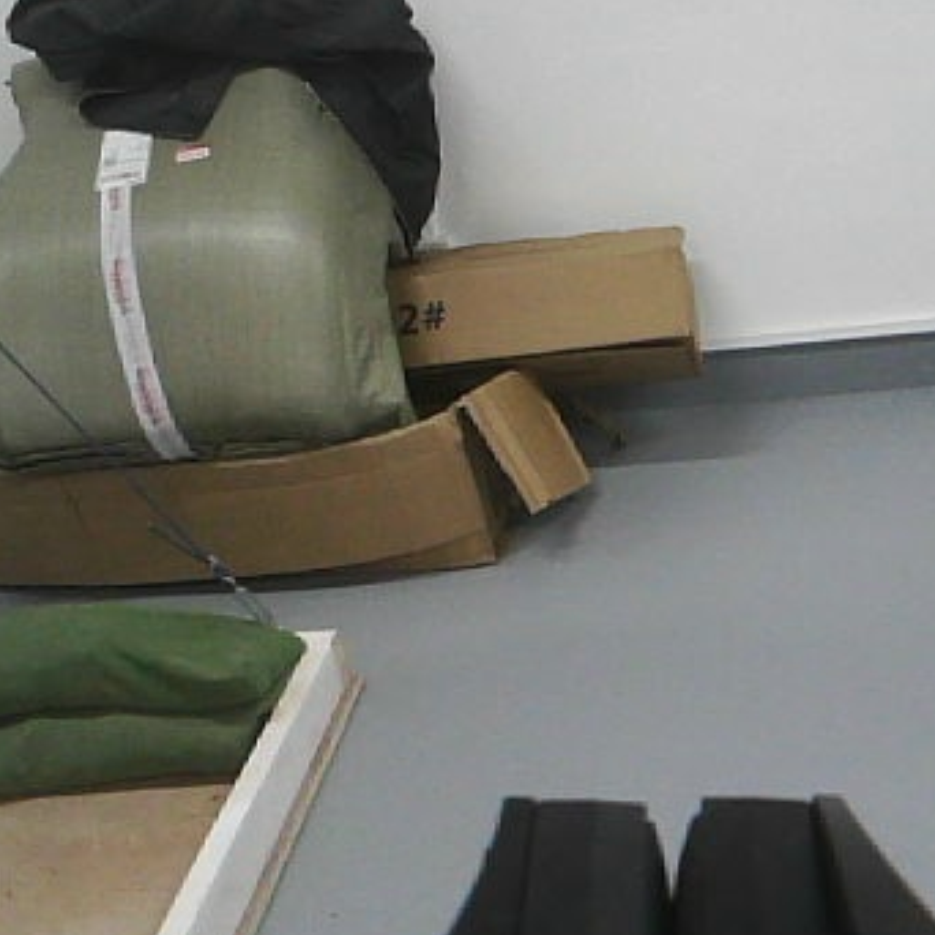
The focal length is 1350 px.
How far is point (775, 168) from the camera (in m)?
2.324
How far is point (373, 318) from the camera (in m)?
1.984
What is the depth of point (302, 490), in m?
1.975
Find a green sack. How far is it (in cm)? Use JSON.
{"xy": [36, 657], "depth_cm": 161.5}
